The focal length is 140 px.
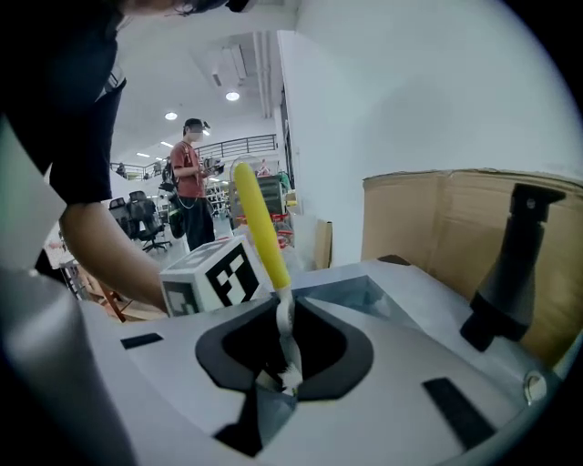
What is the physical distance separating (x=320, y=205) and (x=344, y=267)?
857mm

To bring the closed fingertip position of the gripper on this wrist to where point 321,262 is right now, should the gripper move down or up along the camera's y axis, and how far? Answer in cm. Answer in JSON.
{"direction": "down", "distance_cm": 17.4}

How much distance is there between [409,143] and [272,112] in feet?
19.484

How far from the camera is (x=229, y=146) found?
4841 mm

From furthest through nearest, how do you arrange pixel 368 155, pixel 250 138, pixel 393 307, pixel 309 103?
1. pixel 250 138
2. pixel 309 103
3. pixel 368 155
4. pixel 393 307

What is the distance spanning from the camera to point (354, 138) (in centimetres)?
47.9

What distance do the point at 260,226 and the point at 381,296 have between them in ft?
0.751

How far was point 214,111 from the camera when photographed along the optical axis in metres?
4.015

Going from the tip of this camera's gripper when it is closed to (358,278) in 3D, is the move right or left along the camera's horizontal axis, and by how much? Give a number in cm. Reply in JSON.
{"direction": "right", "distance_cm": 13.5}

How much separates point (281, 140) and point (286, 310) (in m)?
5.522

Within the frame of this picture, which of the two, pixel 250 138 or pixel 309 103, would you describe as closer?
pixel 309 103

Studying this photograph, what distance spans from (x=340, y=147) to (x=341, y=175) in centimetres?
14.0

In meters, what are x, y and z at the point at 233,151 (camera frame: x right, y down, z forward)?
(-2.423, -3.275, 4.966)

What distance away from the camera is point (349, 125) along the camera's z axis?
0.487 metres

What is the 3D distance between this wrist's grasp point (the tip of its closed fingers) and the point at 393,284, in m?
0.206

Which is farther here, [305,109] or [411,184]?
[305,109]

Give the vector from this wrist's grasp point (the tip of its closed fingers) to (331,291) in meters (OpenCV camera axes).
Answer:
(0.082, 0.066, 0.146)

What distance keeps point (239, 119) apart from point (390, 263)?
6439 mm

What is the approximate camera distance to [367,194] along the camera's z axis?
441 millimetres

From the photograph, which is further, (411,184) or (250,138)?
(250,138)

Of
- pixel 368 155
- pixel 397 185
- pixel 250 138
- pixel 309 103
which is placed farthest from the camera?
pixel 250 138

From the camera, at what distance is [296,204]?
201.3cm

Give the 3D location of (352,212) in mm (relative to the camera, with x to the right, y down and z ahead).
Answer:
(279, -87, 613)

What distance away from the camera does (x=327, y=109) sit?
0.633 meters

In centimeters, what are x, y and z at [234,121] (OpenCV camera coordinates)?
(-227.4, -430.3, 433.5)

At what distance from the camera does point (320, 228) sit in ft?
3.257

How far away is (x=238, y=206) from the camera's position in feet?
3.734
